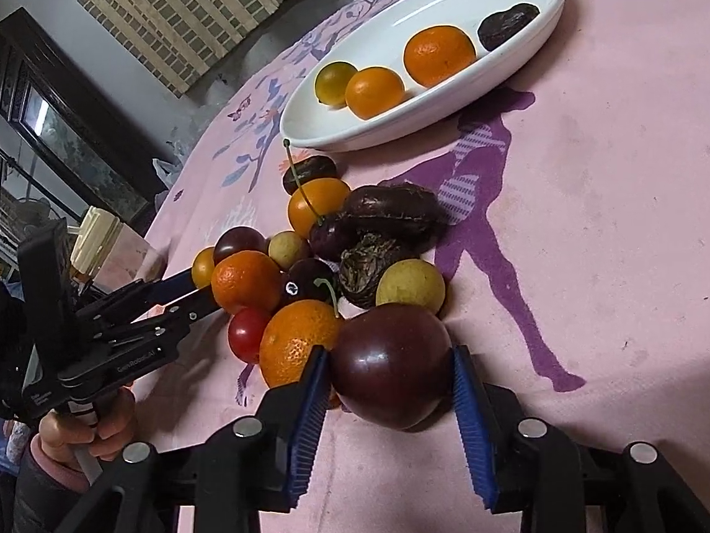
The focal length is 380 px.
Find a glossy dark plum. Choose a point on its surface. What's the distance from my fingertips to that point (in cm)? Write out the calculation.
Where the fingertips would meet: pixel (394, 365), depth ≈ 12.9 cm
Glossy dark plum: pixel (390, 365), depth ≈ 10.7 cm
Forward = object depth − fingertip depth = 10.7 − 12.9 = -2.2 cm
Right of the fingertips ≈ -0.1 cm
Down from the fingertips ≈ -0.6 cm
Total distance = √(forward² + right² + down²) = √((-2.2)² + (-0.1)² + (-0.6)²) = 2.3 cm
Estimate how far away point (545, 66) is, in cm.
18.7
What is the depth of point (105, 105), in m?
1.253
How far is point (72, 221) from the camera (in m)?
1.699
